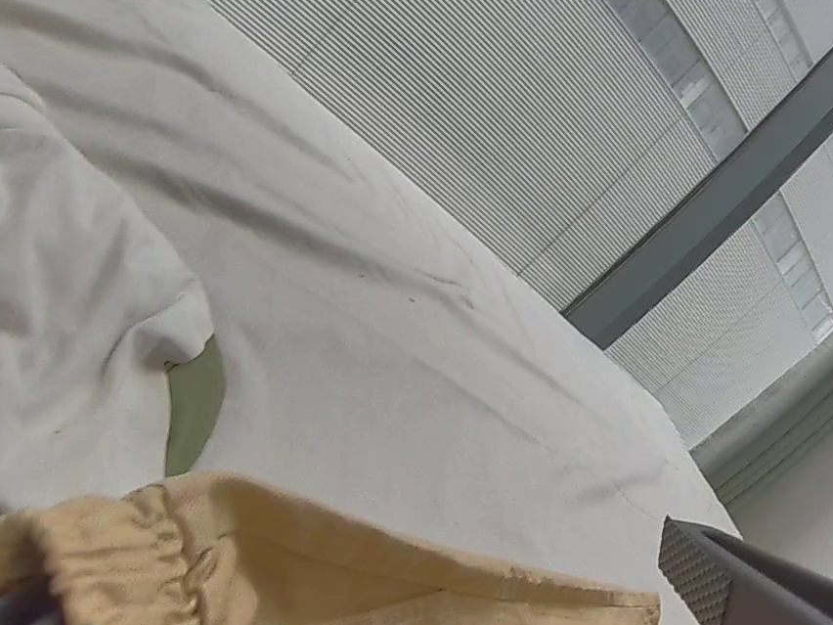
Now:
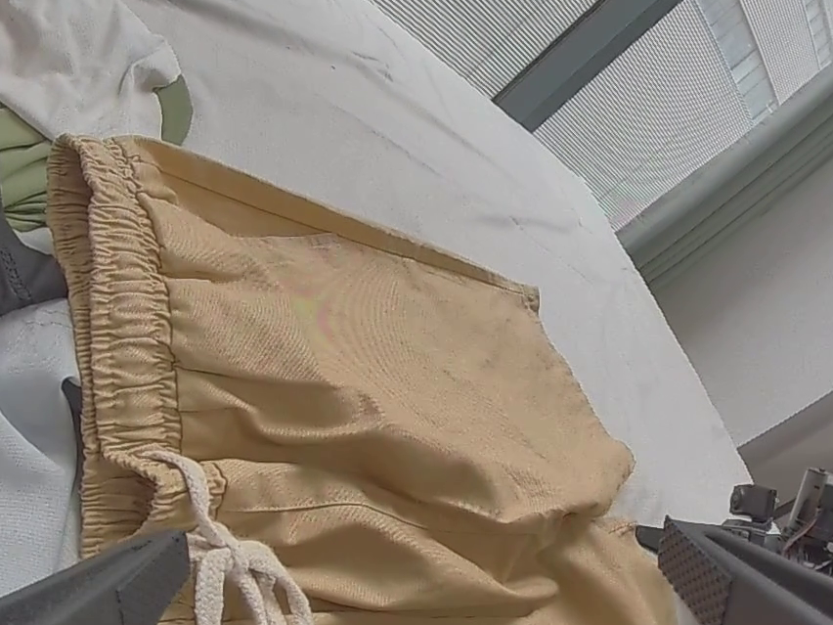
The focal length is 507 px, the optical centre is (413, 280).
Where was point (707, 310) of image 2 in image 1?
[784, 536]
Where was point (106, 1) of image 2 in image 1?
[109, 218]
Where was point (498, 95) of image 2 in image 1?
[562, 314]
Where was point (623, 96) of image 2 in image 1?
[693, 314]
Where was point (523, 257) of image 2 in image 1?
[629, 538]
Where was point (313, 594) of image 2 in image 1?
out of view
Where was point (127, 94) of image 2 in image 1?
[116, 380]
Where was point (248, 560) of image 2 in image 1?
out of view
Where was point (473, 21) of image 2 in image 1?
[541, 237]
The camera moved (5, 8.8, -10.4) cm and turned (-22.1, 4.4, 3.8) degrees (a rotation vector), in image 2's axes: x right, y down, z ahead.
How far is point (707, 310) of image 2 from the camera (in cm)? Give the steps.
Same point in image 1: (784, 536)
Lens distortion: too large to triangulate
Depth ≈ 191.1 cm
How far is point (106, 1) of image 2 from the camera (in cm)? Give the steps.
Same point in image 1: (109, 218)
Lens distortion: too large to triangulate
Depth ≈ 26.2 cm
